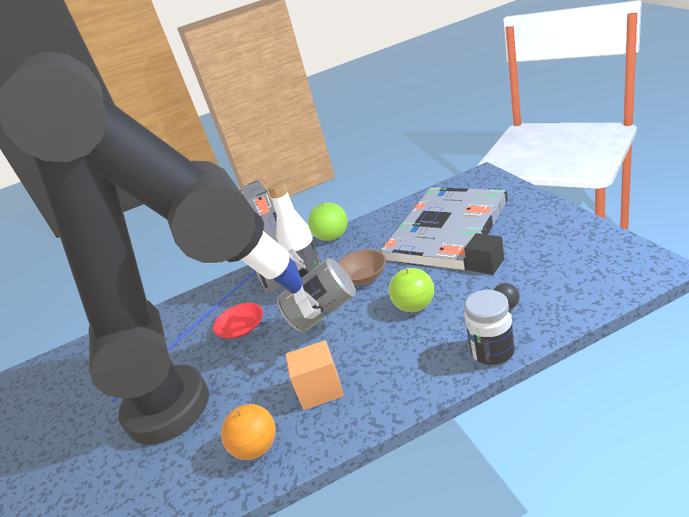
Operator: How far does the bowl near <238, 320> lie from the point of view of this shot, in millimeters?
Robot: 1007 millimetres
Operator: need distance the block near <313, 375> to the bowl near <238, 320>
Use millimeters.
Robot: 294 millimetres
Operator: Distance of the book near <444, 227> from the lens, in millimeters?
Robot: 1060 millimetres
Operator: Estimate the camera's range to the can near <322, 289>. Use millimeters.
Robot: 841 millimetres
